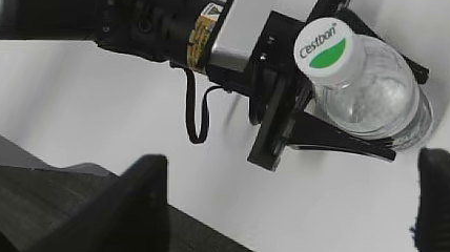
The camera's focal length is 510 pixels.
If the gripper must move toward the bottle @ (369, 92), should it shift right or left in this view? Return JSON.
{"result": "right"}

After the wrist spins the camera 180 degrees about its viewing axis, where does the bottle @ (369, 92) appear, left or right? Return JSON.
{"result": "left"}

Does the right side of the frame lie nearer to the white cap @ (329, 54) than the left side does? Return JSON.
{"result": "yes"}

